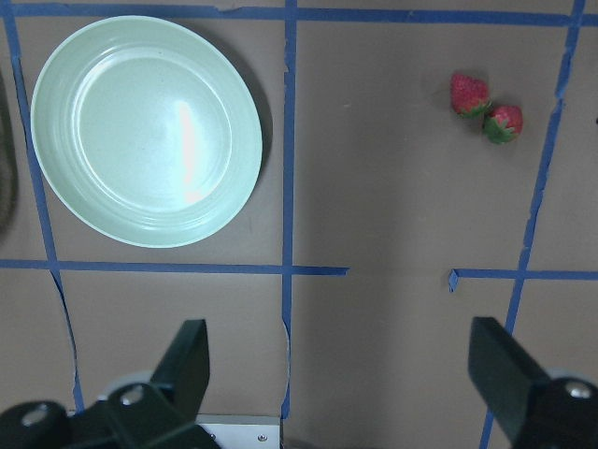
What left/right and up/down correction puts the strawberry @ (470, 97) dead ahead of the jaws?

11.9 cm right, then 9.8 cm up

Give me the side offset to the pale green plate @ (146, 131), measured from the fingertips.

16.1 cm left

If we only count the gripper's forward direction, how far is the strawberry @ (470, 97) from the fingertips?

23.0 cm

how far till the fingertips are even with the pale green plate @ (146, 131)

25.0 cm

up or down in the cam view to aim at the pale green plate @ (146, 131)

Up

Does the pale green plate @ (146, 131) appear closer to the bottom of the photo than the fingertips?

No

